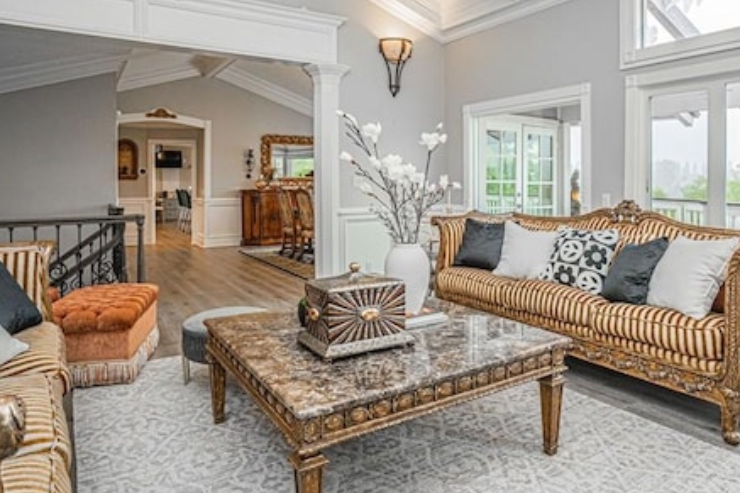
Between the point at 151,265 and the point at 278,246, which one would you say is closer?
the point at 151,265

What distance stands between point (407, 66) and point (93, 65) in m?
3.63

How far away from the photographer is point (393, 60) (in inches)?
202

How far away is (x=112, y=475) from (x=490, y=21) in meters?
4.60

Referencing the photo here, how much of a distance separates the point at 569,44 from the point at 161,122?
762 cm

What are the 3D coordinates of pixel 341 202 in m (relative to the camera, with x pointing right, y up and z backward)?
(-0.26, 0.43, -5.05)

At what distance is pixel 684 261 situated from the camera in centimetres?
263

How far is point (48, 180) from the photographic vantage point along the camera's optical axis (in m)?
6.26

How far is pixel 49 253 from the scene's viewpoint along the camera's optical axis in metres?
2.95

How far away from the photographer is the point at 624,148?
3.84 meters

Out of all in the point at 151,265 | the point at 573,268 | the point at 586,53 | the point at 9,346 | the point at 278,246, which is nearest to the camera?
the point at 9,346

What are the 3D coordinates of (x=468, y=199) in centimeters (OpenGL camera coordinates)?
(106, 51, -552)

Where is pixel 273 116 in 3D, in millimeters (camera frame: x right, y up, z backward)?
(-1794, 2488, -10020)

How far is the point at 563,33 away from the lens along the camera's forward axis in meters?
4.22

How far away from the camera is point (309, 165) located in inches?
416

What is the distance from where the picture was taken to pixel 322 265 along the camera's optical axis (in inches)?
201

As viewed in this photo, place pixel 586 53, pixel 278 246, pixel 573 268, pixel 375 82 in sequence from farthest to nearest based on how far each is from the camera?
pixel 278 246
pixel 375 82
pixel 586 53
pixel 573 268

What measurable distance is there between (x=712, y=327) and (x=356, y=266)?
1.69m

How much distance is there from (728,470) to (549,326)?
1.25 metres

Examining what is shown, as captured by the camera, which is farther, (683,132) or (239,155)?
(239,155)

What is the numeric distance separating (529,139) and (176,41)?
382cm

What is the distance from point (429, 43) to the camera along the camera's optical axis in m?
5.47

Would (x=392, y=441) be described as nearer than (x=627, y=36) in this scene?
Yes
